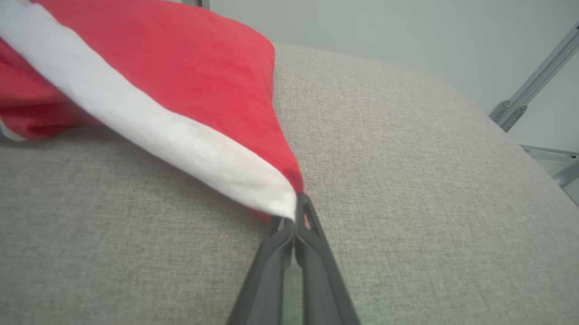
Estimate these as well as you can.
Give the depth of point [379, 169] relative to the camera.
6.1 in.
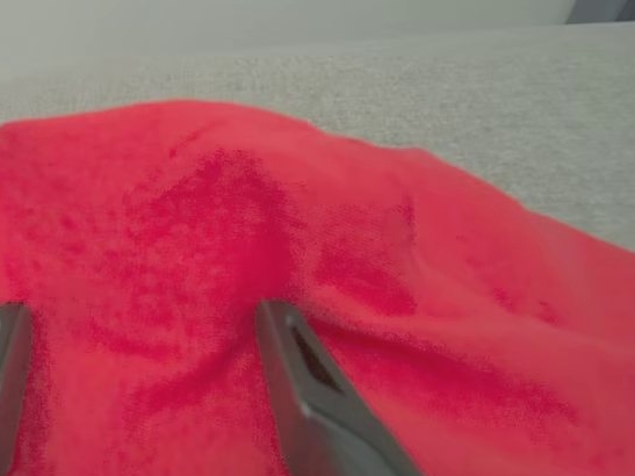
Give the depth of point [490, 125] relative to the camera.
10.2 in.
